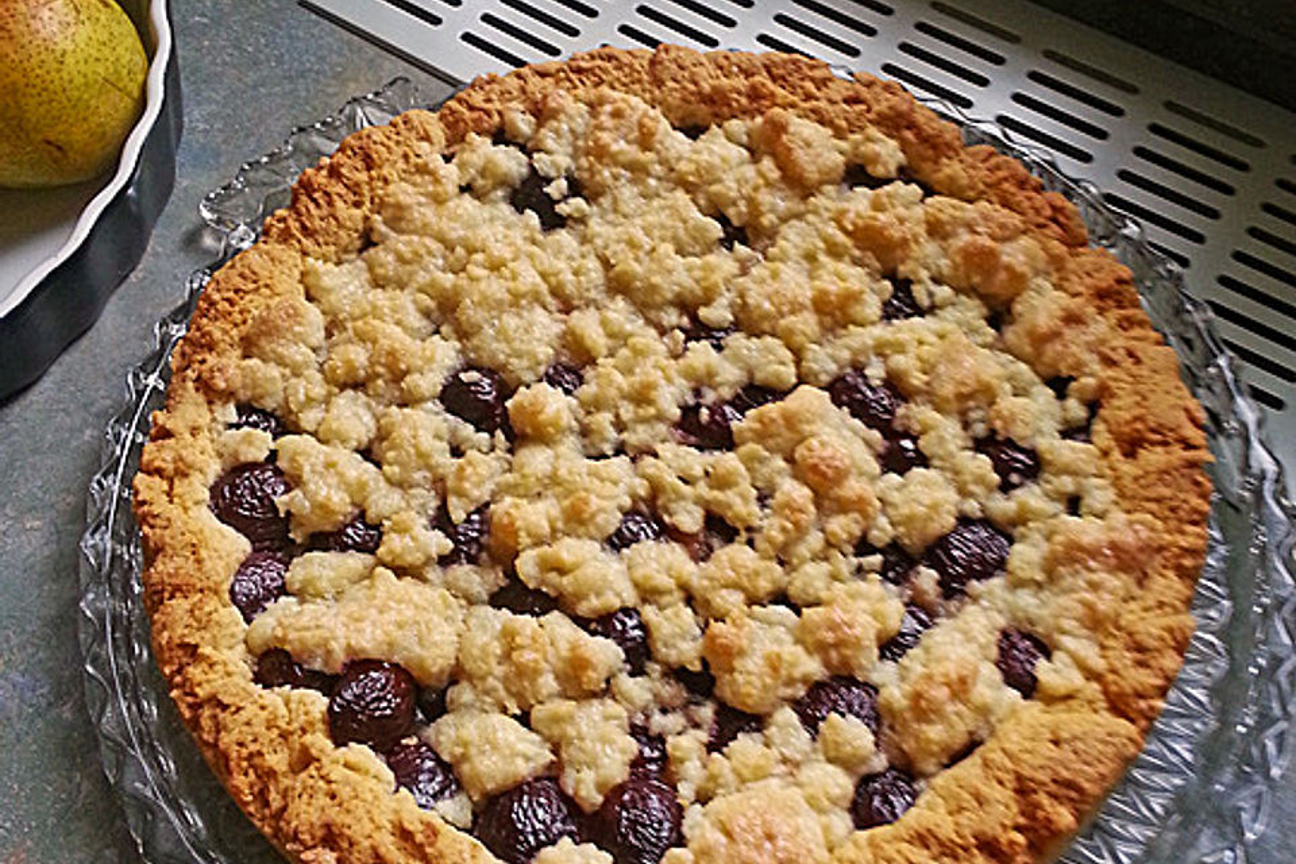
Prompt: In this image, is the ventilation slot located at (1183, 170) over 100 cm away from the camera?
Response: Nope

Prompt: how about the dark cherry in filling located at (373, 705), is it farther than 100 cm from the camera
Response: Nope

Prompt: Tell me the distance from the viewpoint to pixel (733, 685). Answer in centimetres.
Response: 52.9 cm

